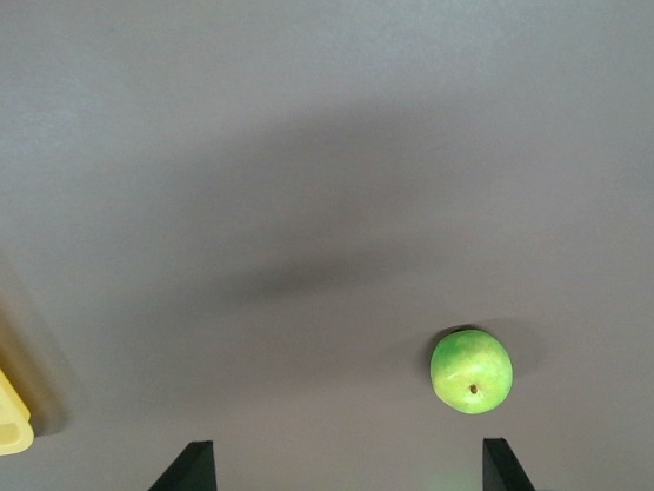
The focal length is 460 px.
Tell me whether the apple is left or right of the end effector. Answer: From the hand's current position, the apple is to the right.
Along the gripper's forward direction, how far do the fingertips have left to the apple, in mm? Answer: Along the gripper's pointing direction, the apple lies ahead of the fingertips by 263 mm.
